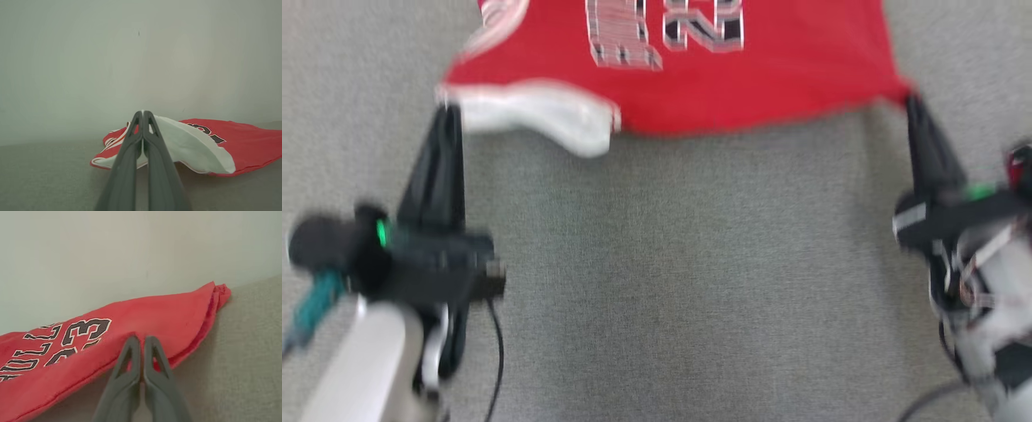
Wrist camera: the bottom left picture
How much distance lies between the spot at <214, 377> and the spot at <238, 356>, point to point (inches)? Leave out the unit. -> 1.0
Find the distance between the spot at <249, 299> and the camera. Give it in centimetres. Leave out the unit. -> 22.5
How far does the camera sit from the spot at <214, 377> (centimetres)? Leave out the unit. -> 16.4
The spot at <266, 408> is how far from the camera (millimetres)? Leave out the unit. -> 132
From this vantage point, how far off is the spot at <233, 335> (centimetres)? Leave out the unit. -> 19.0
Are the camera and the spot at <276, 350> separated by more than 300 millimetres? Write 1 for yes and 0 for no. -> 0
